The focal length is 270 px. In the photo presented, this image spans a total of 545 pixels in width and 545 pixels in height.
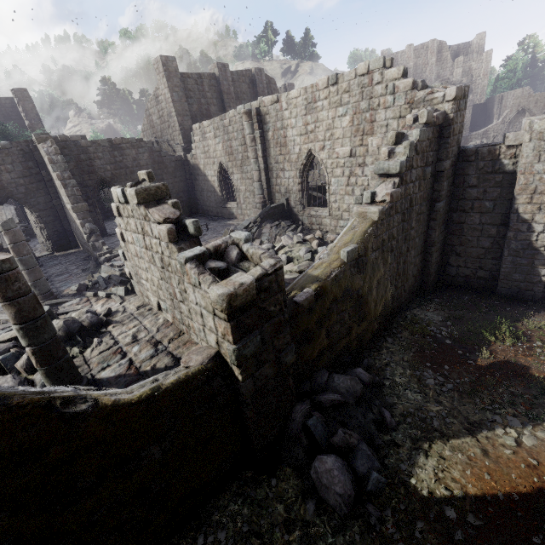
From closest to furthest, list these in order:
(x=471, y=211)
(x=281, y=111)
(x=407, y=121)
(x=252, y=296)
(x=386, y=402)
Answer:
(x=252, y=296) → (x=386, y=402) → (x=407, y=121) → (x=471, y=211) → (x=281, y=111)

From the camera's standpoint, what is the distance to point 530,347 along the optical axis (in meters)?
8.31

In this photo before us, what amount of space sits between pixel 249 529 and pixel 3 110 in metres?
53.4

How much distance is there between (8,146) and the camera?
16078 mm

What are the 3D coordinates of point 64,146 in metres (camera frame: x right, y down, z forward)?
(-13.62, -8.22, 17.83)

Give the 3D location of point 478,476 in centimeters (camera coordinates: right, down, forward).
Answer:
(402, 399, 533)

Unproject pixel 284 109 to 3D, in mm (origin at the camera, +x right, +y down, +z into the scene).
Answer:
(634, -8378, 14000)

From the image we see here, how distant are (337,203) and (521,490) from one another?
11.5m

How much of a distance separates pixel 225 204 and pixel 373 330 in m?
15.9

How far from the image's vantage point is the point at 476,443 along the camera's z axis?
5918mm

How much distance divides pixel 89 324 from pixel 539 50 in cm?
10377

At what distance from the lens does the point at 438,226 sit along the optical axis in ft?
35.1

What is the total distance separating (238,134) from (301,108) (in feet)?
17.3

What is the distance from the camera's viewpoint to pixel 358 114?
11422 mm

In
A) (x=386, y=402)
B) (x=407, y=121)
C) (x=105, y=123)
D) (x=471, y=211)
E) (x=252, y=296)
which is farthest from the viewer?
(x=105, y=123)

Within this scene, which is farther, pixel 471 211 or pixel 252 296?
pixel 471 211

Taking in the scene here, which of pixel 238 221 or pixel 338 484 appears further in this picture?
pixel 238 221

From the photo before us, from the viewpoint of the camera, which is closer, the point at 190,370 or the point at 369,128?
the point at 190,370

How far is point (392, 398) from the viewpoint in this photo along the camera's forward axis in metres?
7.21

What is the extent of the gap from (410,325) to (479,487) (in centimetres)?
524

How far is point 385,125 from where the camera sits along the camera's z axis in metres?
10.9

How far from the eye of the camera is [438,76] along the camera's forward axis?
57.8 meters

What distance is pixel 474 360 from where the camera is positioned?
8094mm
